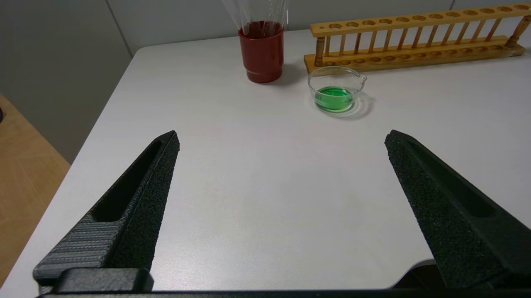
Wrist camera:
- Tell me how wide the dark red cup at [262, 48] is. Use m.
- I'd say 0.073 m.
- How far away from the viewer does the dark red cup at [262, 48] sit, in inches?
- 17.8 in.
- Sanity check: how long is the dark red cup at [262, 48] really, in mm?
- Best guess, 107 mm.
